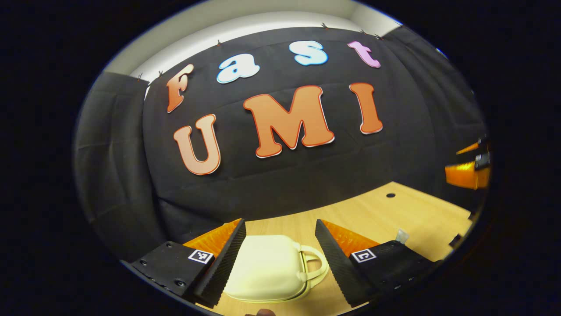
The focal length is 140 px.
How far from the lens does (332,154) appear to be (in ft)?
2.170

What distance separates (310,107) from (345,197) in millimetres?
585

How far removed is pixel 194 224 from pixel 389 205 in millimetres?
1212

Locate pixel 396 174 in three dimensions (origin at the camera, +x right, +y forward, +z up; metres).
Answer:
(0.772, 0.682, -0.101)

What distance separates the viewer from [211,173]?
69.2 cm

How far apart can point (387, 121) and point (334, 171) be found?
0.472 m

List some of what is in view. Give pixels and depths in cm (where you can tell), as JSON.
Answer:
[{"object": "closed cream suitcase", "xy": [267, 274]}, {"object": "tabletop", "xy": [372, 211], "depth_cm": 56.4}]

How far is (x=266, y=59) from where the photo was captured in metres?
0.552

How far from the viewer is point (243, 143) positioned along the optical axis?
0.656m

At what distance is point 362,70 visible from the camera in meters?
0.547

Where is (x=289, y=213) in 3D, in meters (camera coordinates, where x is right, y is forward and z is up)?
(0.058, 0.740, -0.340)

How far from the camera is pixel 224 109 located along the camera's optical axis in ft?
2.009

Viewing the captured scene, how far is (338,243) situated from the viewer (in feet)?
0.289

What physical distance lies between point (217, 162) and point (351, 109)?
745mm

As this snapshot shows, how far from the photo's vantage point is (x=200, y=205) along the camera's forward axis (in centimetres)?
71.9
